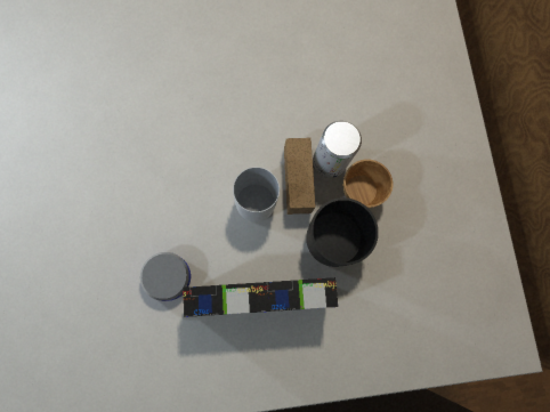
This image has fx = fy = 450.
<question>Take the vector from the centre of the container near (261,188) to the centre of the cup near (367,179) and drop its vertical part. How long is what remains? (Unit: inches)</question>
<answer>8</answer>
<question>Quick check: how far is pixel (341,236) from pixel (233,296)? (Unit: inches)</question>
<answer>10</answer>
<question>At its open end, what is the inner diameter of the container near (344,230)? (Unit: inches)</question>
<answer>4</answer>
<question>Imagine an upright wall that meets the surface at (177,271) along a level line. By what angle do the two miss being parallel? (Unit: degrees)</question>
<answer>90</answer>
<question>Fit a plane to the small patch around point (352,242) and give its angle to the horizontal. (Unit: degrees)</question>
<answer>0</answer>
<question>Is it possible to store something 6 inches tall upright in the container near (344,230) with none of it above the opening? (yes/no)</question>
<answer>No</answer>
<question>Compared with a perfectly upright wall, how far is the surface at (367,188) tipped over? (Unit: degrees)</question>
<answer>90</answer>
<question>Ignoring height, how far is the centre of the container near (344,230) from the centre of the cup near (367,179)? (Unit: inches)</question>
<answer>4</answer>
